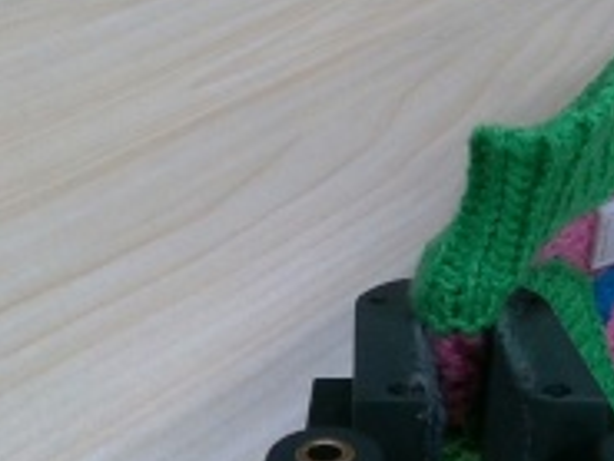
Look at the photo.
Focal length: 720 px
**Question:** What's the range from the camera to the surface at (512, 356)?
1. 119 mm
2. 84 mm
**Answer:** 2

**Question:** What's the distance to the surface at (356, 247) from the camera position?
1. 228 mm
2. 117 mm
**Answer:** 1

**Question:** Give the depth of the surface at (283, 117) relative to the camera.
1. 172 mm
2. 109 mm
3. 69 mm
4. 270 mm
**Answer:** 4

